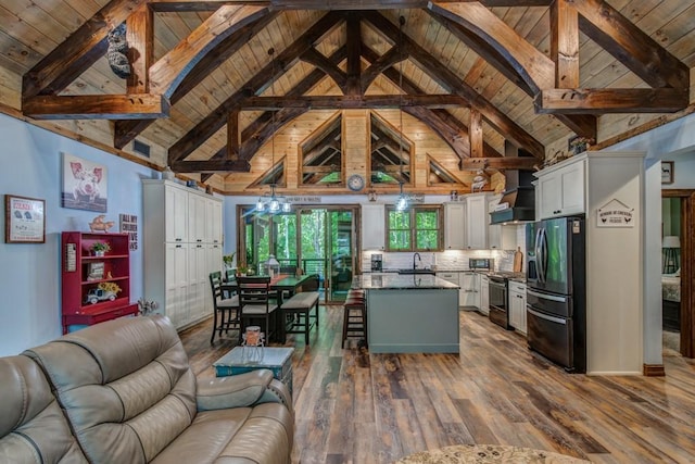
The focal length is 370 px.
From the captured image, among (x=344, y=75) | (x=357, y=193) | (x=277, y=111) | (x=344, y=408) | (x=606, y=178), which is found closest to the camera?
(x=344, y=408)

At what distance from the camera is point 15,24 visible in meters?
3.07

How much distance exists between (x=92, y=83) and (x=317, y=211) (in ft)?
16.4

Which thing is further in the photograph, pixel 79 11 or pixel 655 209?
pixel 655 209

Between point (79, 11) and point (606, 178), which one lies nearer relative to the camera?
point (79, 11)

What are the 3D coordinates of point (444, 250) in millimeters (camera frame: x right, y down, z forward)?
(2186, 415, 8219)

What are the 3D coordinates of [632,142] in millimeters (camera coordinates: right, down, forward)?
(3263, -1019, 4184)

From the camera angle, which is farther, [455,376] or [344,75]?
[344,75]

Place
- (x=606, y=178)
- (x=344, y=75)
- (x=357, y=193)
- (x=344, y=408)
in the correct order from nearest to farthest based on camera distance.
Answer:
(x=344, y=408), (x=606, y=178), (x=344, y=75), (x=357, y=193)

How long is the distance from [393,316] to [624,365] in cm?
258

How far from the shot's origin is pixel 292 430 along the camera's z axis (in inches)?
87.7

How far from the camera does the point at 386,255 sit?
8.35 meters

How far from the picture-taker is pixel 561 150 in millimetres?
5500

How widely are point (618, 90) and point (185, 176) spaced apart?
6.51 m

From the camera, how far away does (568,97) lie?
3203 mm

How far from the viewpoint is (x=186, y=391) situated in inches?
85.7

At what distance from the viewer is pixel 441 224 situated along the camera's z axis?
8.30m

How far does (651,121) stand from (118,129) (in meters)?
6.29

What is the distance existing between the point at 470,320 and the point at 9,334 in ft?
21.3

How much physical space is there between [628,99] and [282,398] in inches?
153

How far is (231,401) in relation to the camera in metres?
2.24

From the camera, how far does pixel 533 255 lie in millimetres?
4680

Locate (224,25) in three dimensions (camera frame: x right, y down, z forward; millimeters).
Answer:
(-1114, -1864, 3303)
